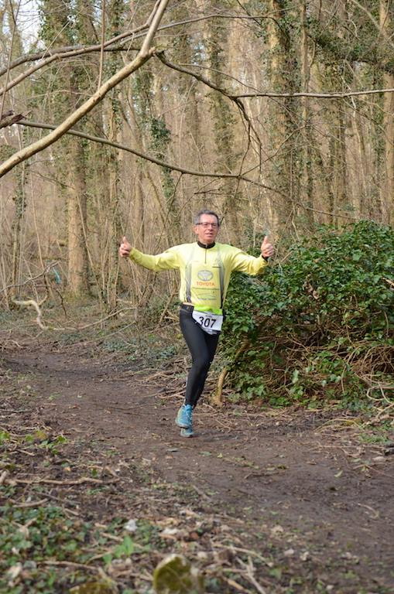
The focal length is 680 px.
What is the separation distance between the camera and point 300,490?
461cm

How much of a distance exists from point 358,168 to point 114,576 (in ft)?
41.9

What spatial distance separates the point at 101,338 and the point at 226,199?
11.6ft

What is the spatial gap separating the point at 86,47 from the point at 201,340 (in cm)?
490

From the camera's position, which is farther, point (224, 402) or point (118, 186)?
point (118, 186)

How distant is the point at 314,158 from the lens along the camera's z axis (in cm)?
1591

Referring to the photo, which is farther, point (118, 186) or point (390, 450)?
point (118, 186)

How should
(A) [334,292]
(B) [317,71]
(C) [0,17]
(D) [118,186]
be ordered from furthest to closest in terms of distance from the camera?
(B) [317,71] → (D) [118,186] → (C) [0,17] → (A) [334,292]

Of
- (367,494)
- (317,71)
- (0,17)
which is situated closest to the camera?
(367,494)

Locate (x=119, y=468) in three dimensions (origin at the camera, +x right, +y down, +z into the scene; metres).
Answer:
(-0.55, 1.23, 4.83)

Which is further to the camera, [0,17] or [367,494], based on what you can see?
[0,17]

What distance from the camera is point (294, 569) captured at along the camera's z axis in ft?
10.6

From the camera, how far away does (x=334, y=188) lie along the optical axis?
14.2 meters

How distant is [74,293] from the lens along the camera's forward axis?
1966cm

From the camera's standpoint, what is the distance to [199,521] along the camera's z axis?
12.3ft

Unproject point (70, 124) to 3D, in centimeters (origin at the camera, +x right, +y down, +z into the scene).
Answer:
(-116, -158, 619)

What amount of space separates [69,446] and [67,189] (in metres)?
15.5

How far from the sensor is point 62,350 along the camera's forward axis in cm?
1266

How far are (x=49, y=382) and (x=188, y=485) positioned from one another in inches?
196

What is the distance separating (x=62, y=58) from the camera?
9.73 m

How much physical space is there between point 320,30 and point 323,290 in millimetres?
9242

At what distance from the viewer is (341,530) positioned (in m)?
3.88

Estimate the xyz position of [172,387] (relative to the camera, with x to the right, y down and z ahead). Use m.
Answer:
(-0.32, 1.18, 8.77)
